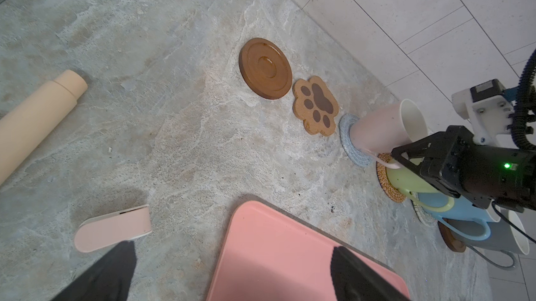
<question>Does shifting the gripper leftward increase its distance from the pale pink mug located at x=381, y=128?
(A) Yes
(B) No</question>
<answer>A</answer>
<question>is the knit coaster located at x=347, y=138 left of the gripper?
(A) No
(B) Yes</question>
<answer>A</answer>
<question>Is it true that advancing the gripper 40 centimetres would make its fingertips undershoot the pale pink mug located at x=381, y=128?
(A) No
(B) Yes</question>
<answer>A</answer>
